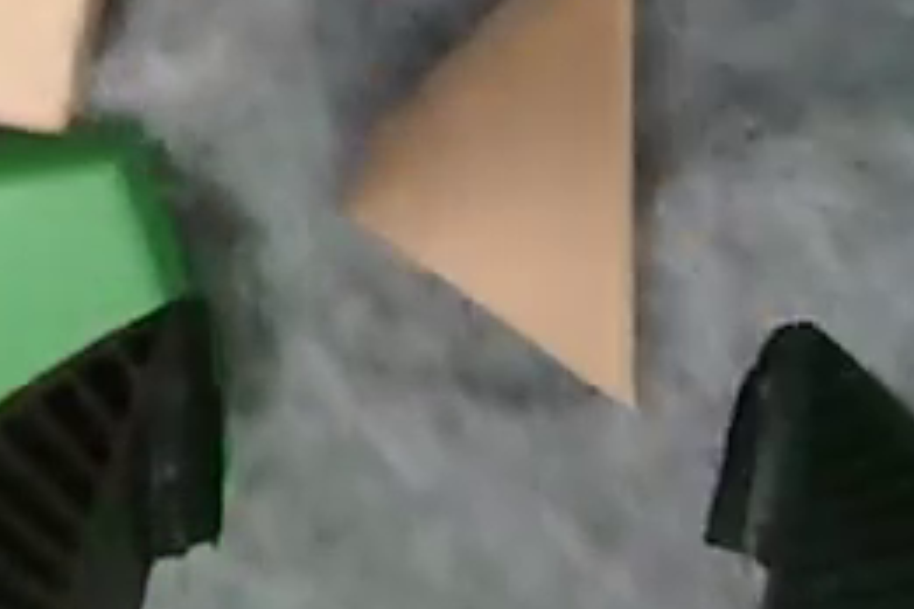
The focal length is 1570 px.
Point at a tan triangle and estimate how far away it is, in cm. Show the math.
Pixel: (527, 162)
Opposite edges: (369, 153), (632, 153)
Apparent span = 632 - 369 = 263 px
True span ≈ 2.2 cm
Depth = focal length × true span / apparent span = 1570 × 2.2 / 263 = 13.1 cm
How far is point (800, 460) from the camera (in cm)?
10.7
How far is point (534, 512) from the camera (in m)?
0.158
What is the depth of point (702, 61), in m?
0.134
